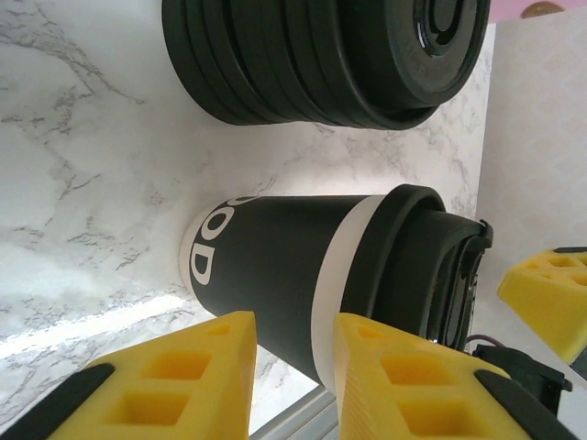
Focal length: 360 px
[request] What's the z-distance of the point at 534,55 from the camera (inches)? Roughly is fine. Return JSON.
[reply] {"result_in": 24}
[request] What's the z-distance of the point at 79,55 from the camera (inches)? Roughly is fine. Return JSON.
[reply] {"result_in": 5}
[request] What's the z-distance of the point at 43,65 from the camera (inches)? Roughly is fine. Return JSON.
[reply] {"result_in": 5}
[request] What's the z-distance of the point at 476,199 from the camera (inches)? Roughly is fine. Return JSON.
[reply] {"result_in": 24}
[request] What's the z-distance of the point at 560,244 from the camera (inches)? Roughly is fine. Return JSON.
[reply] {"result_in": 24}
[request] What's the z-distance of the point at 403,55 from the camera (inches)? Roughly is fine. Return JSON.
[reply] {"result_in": 4}
